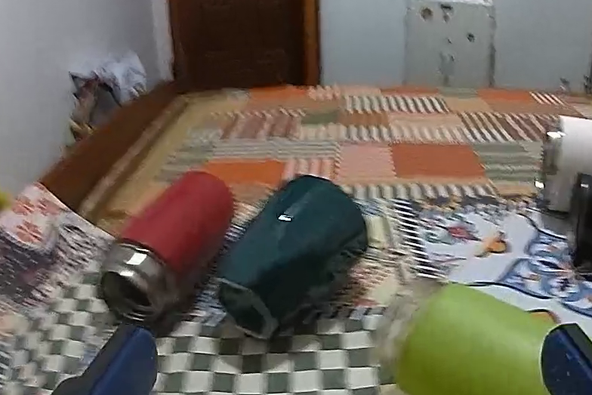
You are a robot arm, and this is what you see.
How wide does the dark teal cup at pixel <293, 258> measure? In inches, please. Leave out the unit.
2.5
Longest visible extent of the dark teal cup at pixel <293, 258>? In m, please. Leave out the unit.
0.099
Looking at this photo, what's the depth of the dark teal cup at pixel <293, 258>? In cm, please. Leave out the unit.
24.6
